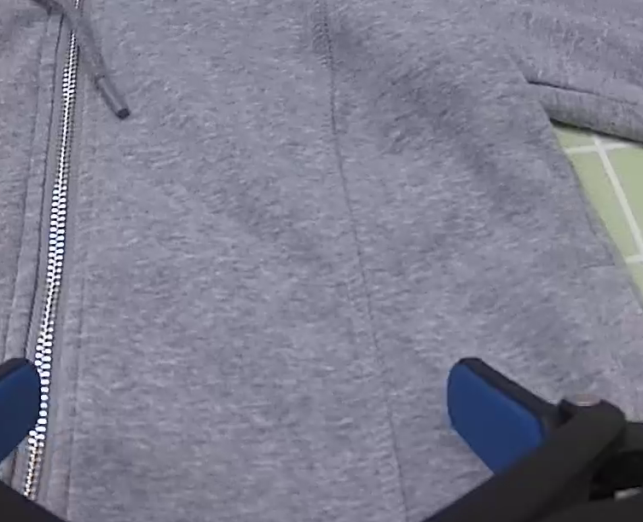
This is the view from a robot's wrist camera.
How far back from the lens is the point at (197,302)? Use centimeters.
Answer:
18.6cm
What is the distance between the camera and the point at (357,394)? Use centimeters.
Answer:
17.4cm
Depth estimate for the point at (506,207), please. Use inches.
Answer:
7.6in
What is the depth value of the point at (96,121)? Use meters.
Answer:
0.214m
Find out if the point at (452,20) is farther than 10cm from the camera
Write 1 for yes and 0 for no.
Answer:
1
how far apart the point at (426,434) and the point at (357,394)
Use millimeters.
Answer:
22mm
